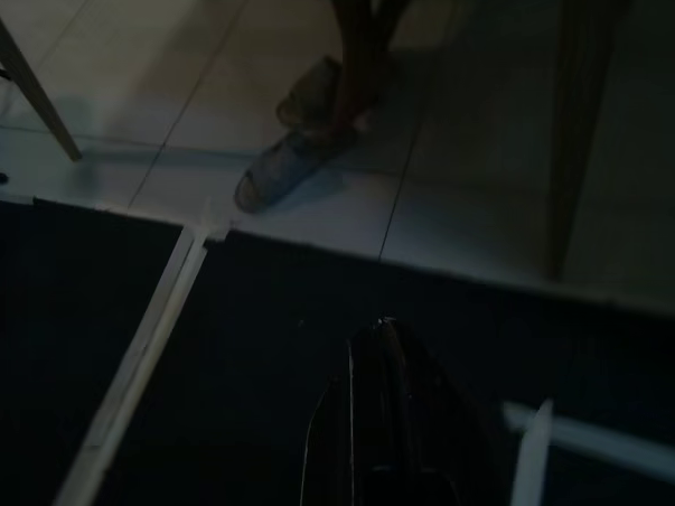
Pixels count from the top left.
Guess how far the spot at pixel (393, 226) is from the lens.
69.3 cm
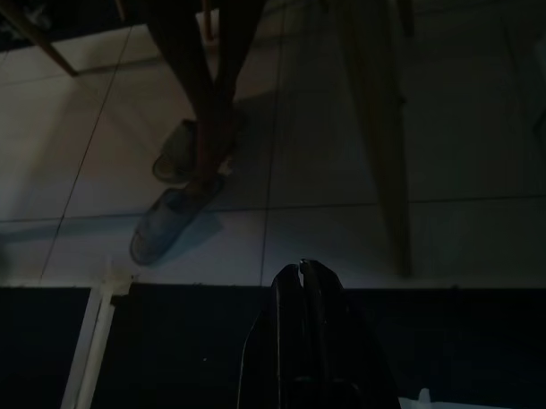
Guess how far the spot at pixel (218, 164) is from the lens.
76.3 cm
